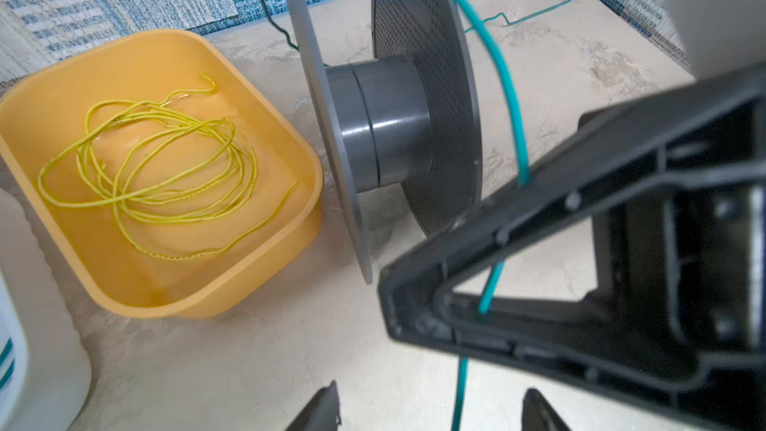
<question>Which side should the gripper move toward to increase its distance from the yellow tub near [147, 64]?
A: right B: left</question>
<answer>A</answer>
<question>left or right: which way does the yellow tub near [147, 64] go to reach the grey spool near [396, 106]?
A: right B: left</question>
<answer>A</answer>
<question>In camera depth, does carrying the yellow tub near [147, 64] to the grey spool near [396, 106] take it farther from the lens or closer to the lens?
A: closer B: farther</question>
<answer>A</answer>
